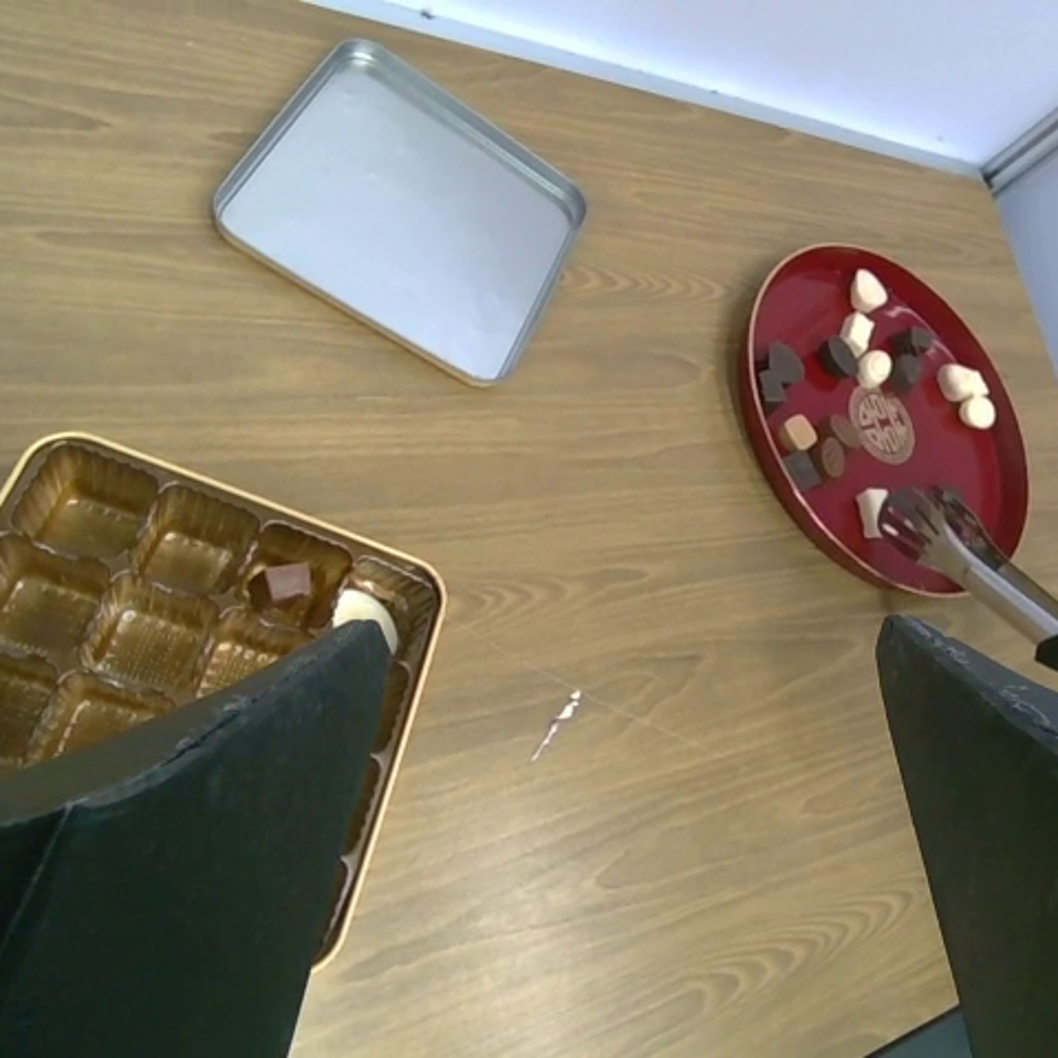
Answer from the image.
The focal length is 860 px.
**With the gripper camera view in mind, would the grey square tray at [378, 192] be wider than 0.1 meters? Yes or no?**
yes

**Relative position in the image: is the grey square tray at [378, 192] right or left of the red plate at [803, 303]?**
left

